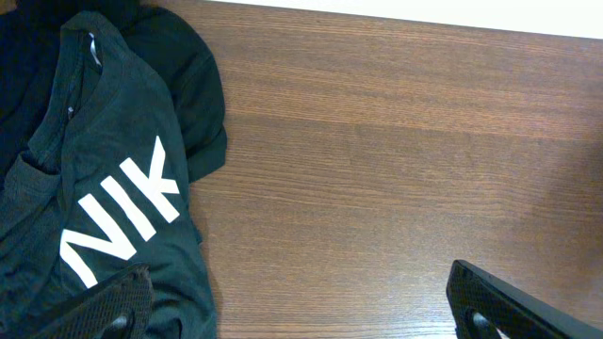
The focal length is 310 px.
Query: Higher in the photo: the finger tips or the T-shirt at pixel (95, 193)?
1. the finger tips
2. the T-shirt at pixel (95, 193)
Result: 2
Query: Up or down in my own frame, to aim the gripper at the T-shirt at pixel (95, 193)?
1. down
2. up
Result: 1
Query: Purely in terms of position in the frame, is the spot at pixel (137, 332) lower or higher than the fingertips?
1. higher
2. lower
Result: 2
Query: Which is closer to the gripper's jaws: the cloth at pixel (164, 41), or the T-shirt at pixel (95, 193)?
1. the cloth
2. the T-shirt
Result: 2
